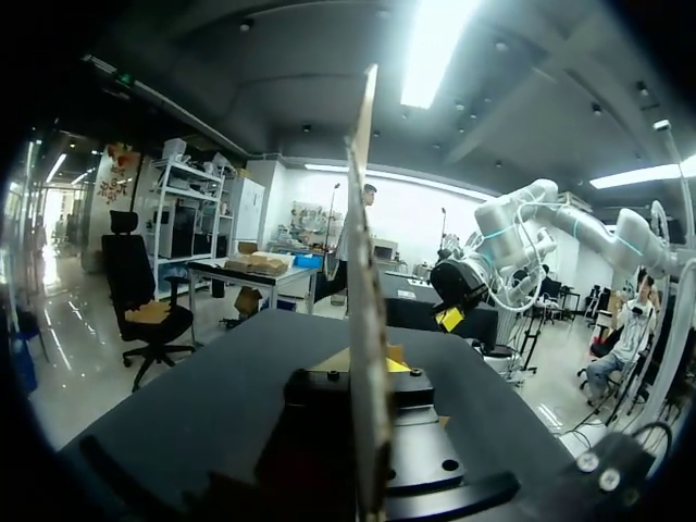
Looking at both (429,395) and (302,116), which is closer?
(429,395)

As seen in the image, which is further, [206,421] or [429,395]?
[206,421]

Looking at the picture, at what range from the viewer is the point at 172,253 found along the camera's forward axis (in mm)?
2075

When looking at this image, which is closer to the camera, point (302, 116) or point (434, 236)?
point (302, 116)

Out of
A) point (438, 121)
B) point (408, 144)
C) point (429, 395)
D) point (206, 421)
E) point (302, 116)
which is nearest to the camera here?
point (429, 395)

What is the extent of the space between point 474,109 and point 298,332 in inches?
141.82

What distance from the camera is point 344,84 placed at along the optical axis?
2.524m

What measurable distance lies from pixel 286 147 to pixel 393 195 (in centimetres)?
259.7

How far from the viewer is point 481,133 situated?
262.4 cm

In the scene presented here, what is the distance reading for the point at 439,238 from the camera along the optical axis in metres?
4.796

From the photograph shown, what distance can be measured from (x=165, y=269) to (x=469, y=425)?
10.111 ft

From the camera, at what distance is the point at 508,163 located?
389.3 cm

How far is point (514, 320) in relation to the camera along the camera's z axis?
1.673 meters

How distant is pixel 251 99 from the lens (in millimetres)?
2789

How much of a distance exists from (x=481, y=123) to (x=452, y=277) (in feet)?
10.528

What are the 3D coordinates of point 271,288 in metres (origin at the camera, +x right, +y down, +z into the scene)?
(-0.512, 0.115, 1.280)

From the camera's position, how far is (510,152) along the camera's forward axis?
342.9cm

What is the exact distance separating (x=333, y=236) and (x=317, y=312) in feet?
7.118

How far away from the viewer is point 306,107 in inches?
127.30

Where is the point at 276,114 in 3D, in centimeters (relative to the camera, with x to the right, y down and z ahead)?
(-156.1, -296.5, 344.8)

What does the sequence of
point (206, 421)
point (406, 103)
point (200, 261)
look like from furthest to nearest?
point (406, 103) → point (200, 261) → point (206, 421)

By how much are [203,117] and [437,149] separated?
14.951 feet

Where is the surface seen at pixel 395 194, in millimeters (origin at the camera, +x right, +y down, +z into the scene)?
(808, -1640, 4760)
